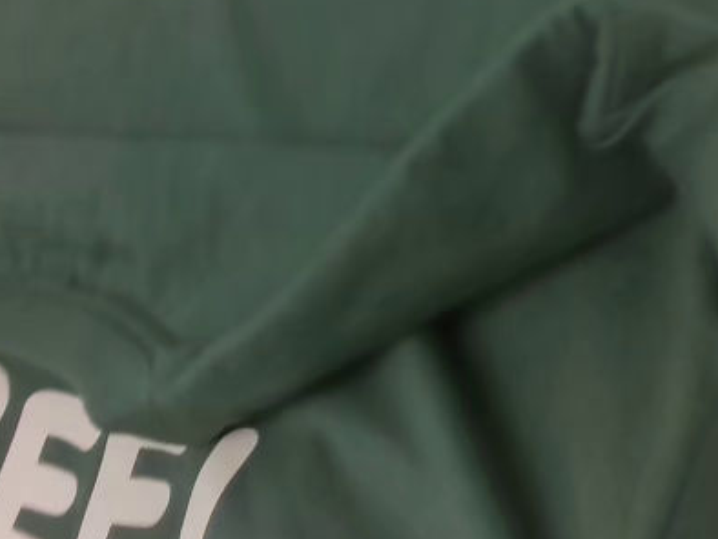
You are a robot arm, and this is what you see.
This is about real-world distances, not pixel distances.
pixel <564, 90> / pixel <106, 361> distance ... 148mm
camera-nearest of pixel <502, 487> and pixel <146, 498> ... Pixel <502, 487>
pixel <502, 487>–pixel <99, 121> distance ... 185mm
